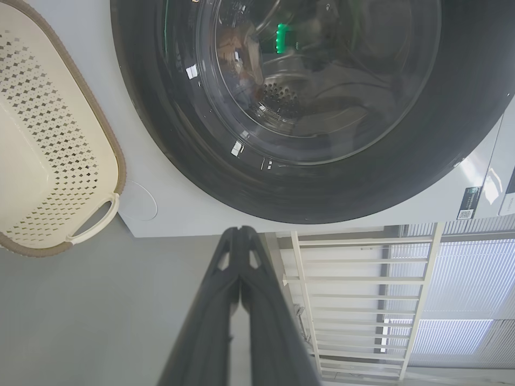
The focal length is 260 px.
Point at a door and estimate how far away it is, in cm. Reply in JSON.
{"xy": [441, 135], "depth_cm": 31.7}
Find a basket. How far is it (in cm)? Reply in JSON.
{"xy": [112, 145], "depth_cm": 41.6}
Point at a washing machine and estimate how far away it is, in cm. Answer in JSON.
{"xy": [171, 215], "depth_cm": 52.0}
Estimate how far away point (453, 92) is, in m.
0.296
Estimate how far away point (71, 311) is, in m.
0.439
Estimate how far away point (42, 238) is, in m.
0.337
